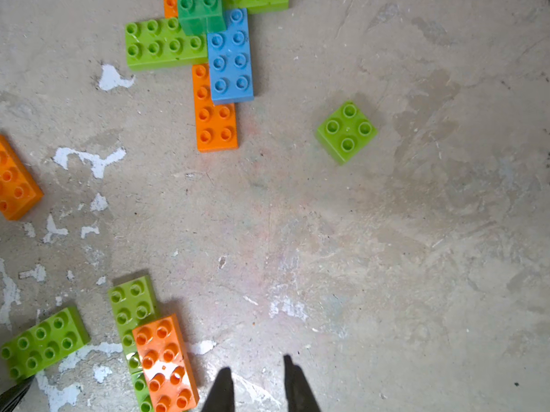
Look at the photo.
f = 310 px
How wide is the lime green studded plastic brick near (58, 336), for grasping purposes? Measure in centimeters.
~3.1 centimeters

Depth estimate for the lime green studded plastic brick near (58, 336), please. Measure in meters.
~0.245 meters

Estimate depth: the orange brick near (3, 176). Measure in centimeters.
~24.7 centimeters

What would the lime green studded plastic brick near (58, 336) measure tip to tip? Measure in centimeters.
~6.7 centimeters

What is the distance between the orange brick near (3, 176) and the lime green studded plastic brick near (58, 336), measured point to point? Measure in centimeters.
~12.7 centimeters

